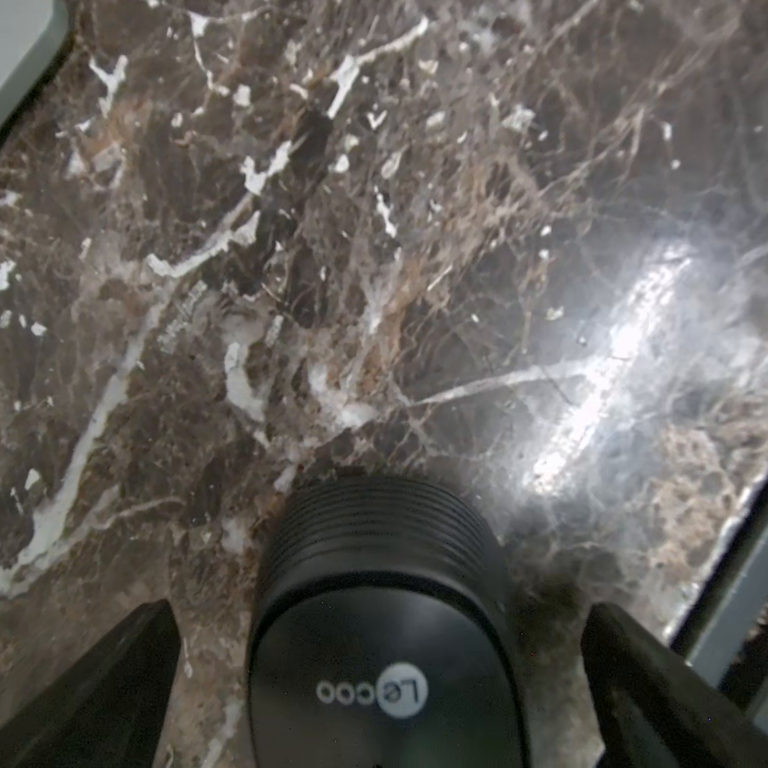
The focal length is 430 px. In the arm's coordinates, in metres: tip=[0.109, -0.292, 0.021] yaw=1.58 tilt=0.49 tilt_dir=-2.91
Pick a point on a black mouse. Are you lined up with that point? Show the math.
Black mouse: pixel (386, 639)
Where the gripper would land: (377, 626)
Gap right in the picture ~ 0.004 m
Gap up in the picture ~ 0.007 m, ignoring height (the point only appears below the landing spot because of the viewpoint)
Picture right, in the arm's axes = (cos(yaw), sin(yaw)) = (cos(1.58), sin(1.58)) = (-0.009, 1.000)
Picture up, in the arm's axes = (-sin(yaw), cos(yaw)) = (-1.000, -0.009)
Move = gap right * picture right + gap up * picture up = 0.004 * (-0.009, 1.000) + 0.007 * (-1.000, -0.009) = (-0.007, 0.004) m
Goal = tip + move = (0.109, -0.292) + (-0.007, 0.004) = (0.102, -0.288) m
Distance to move = sqrt((-0.007)**2 + 0.004**2) = 0.008 m
Lined up (within 0.02 m)? 0.008 < 0.02, so yes
